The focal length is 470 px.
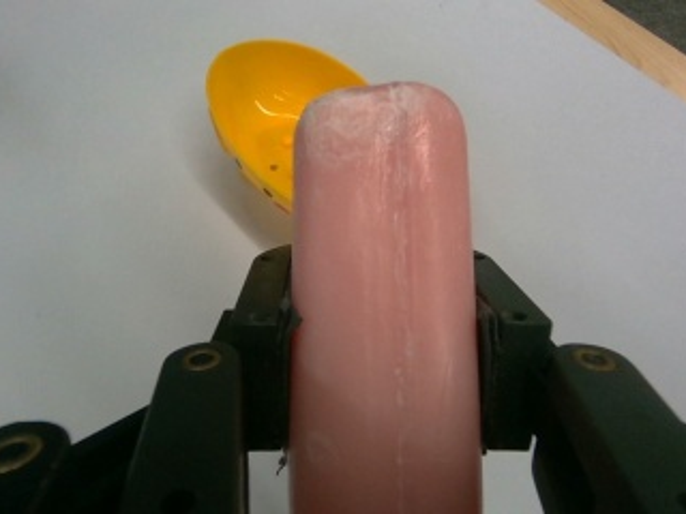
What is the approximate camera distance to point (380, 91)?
0.256 feet

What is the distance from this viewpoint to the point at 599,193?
26.9cm

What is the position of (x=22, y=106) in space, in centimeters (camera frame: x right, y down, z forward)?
(-20.1, -9.5, 28.4)

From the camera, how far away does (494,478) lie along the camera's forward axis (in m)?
0.211

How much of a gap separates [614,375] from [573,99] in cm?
27.6

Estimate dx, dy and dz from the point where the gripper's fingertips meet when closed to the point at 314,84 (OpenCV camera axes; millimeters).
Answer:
(-21, -97, 131)

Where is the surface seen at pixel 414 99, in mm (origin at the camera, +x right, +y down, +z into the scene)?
(12, -26, 77)

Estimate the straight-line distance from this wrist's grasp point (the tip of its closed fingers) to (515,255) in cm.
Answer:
16.6

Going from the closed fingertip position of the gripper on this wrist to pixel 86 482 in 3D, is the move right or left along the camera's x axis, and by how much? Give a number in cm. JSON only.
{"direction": "left", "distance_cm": 3.9}

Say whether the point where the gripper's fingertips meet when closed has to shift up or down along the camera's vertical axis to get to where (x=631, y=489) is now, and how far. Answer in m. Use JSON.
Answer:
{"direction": "down", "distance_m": 0.017}

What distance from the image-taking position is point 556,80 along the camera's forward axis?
300 millimetres

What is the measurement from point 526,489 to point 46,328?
0.802 feet

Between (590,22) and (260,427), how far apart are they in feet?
1.290

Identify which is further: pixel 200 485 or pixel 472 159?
pixel 472 159

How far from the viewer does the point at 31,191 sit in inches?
10.31

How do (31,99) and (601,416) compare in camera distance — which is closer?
(601,416)

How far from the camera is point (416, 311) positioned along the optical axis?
73 millimetres

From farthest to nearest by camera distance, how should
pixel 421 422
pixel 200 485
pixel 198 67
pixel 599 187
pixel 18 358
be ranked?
pixel 198 67 → pixel 599 187 → pixel 18 358 → pixel 421 422 → pixel 200 485

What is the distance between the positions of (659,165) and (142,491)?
319 millimetres

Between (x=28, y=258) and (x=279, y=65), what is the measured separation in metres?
0.171

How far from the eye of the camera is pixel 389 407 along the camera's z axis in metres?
0.071

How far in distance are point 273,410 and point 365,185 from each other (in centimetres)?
4.0

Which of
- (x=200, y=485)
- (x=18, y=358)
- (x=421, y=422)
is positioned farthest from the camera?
(x=18, y=358)

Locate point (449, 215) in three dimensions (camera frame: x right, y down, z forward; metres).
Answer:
(0.017, -0.007, 0.076)

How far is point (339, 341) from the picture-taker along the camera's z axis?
0.242 feet

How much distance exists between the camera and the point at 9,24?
1.017ft
